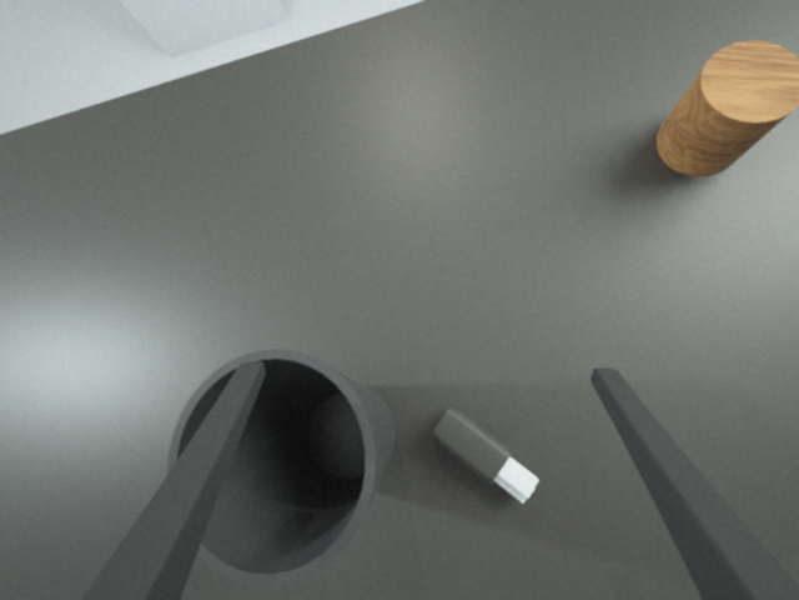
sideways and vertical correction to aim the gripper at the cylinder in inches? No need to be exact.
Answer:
right 5, then up 2
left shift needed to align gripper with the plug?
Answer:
No
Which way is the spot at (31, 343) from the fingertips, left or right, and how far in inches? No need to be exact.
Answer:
left 9
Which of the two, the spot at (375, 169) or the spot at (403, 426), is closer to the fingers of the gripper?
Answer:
spot at (403, 426)
